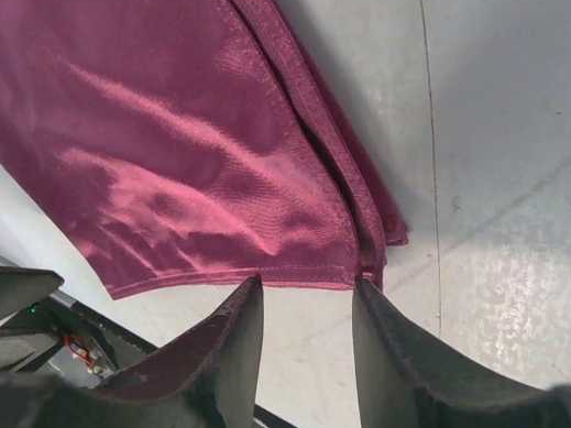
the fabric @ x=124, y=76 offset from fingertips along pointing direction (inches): 3.0
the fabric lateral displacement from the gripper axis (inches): 2.7 left
